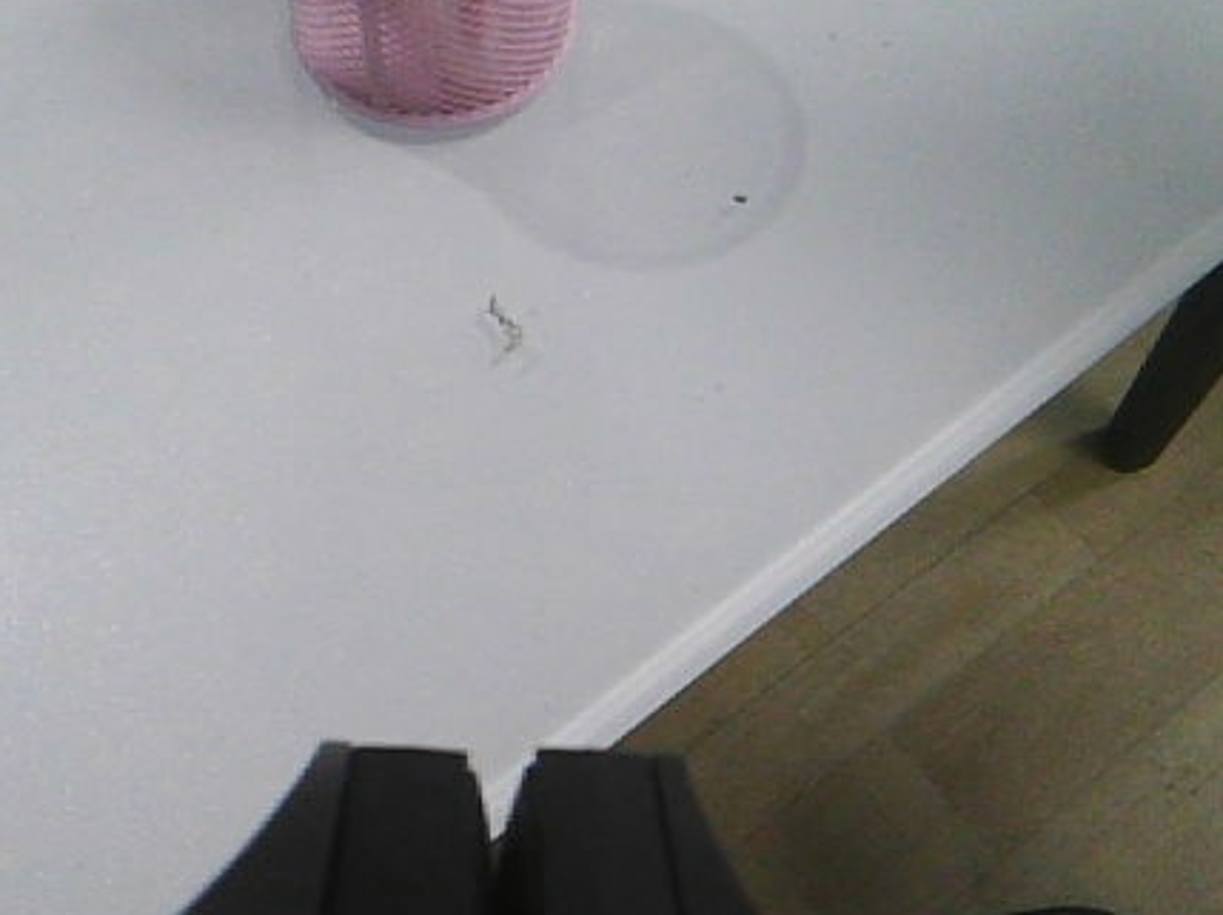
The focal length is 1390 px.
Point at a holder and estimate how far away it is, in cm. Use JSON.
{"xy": [429, 12], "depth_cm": 35.4}
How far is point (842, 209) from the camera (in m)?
0.380
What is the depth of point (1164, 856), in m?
1.040
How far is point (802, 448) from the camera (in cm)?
35.1
